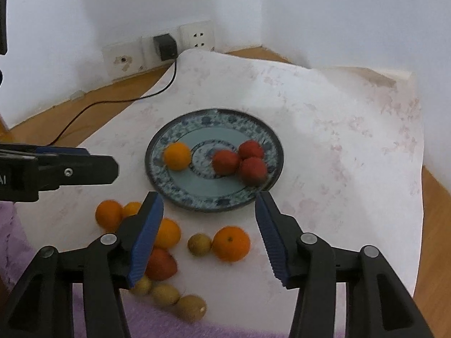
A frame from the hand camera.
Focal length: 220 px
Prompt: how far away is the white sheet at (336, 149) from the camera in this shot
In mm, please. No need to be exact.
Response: around 289 millimetres

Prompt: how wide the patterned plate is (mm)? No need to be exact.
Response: around 174 millimetres

